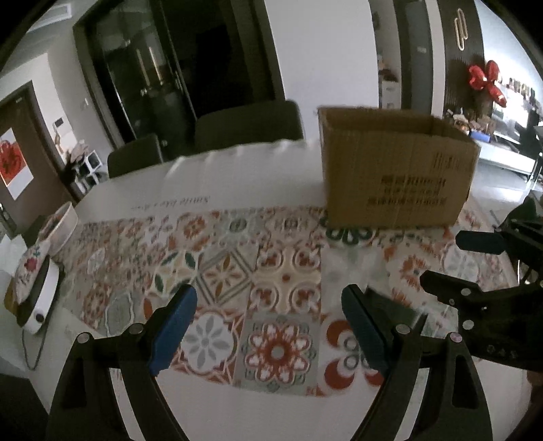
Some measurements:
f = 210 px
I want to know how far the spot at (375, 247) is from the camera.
Around 27.0 centimeters.

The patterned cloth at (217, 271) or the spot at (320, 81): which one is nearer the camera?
Closer: the patterned cloth at (217, 271)

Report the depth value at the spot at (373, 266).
About 25.2 centimeters from the camera.

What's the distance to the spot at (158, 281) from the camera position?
Roughly 30.0 centimeters from the viewpoint.

